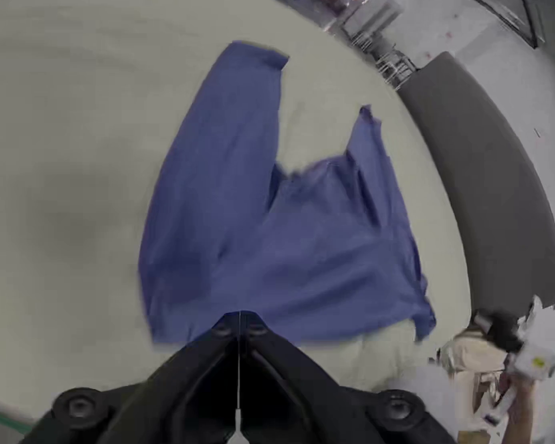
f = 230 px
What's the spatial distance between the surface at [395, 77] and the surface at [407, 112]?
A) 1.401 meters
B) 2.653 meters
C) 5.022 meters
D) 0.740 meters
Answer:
C)
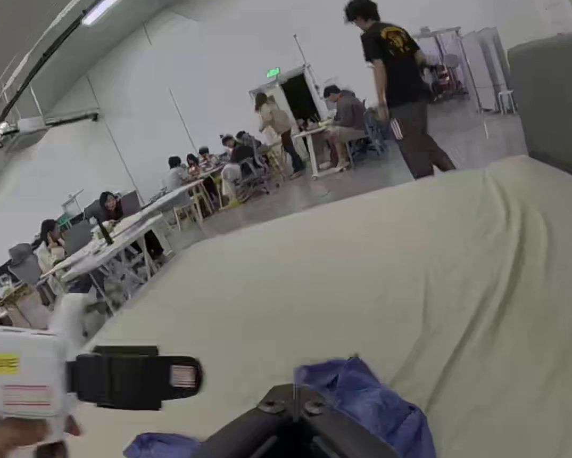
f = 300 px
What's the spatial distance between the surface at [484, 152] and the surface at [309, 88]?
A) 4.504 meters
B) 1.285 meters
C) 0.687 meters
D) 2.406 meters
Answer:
A)
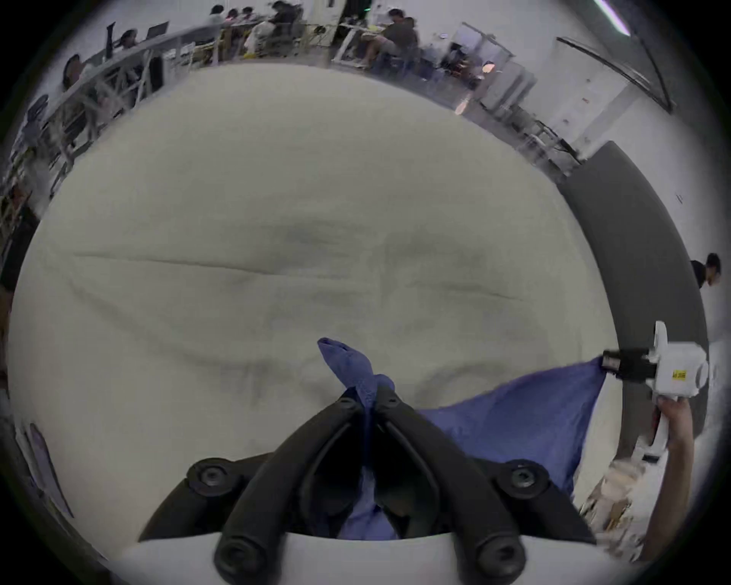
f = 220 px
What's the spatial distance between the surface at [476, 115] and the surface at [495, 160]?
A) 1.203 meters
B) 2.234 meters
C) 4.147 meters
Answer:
C)
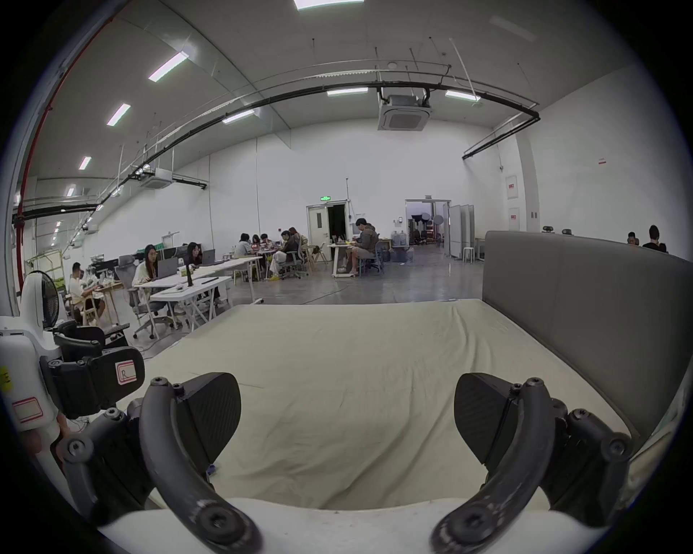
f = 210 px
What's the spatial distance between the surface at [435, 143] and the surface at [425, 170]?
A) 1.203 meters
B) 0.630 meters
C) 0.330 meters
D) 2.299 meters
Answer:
A)
